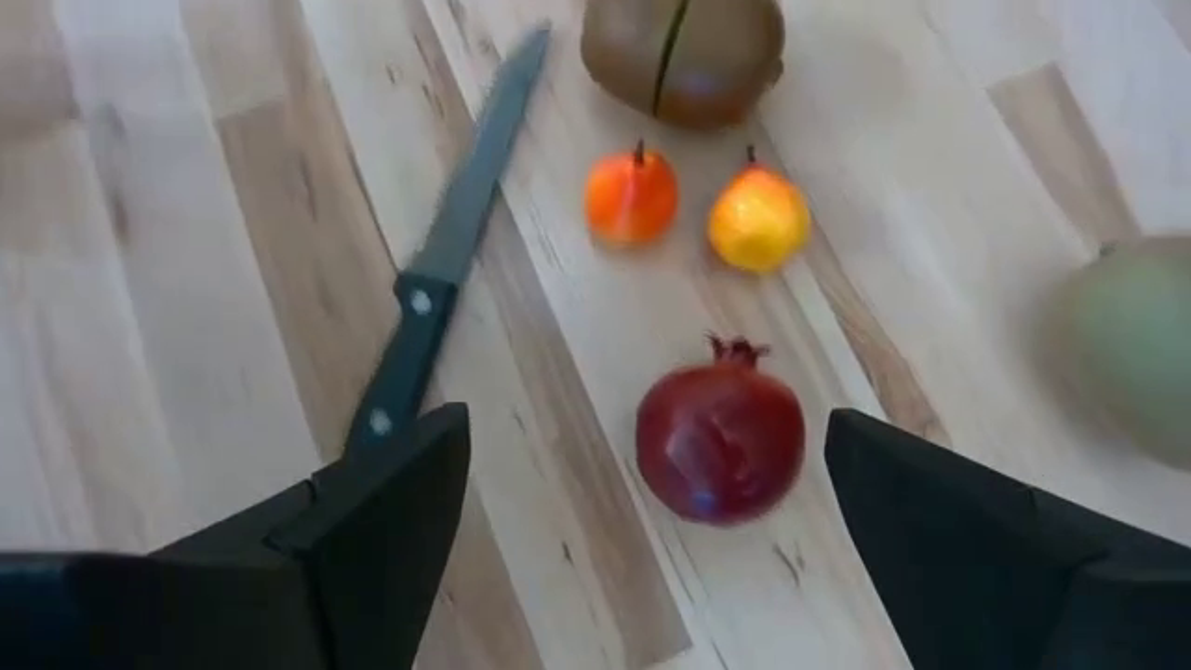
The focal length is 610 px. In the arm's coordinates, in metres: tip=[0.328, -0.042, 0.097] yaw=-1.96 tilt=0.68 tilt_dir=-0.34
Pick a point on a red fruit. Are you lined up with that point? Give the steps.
Red fruit: at (719, 442)
Spot straight below the gripper: (645, 481)
Error right in the image ≈ 0.019 m
Error up in the image ≈ 0.008 m
Image right, in the arm's axes = (cos(yaw), sin(yaw)) = (cos(-1.96), sin(-1.96)) = (-0.379, -0.925)
Image up, in the arm's axes = (-sin(yaw), cos(yaw)) = (0.925, -0.379)
Move = error right × image right + error up × image up = 0.019 × (-0.379, -0.925) + 0.008 × (0.925, -0.379) = (0.000, -0.021) m
Target = tip + move = (0.328, -0.042) + (0.000, -0.021) = (0.328, -0.063) m
Length of the move = √(0.000² + (-0.021)²) = 0.021 m
Lined up (within 0.02 m)? 0.021 ≥ 0.02, so no
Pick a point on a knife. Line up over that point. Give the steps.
Knife: at (443, 267)
Spot straight below the gripper: (645, 481)
Error right in the image ≈ -0.065 m
Error up in the image ≈ 0.072 m
Image right, in the arm's axes = (cos(yaw), sin(yaw)) = (cos(-1.96), sin(-1.96)) = (-0.379, -0.925)
Image up, in the arm's axes = (-sin(yaw), cos(yaw)) = (0.925, -0.379)
Move = error right × image right + error up × image up = -0.065 × (-0.379, -0.925) + 0.072 × (0.925, -0.379) = (0.091, 0.033) m
Target = tip + move = (0.328, -0.042) + (0.091, 0.033) = (0.419, -0.009) m
Length of the move = √(0.091² + 0.033²) = 0.097 m
Already lined up (within 0.02 m)? 0.097 ≥ 0.02, so no
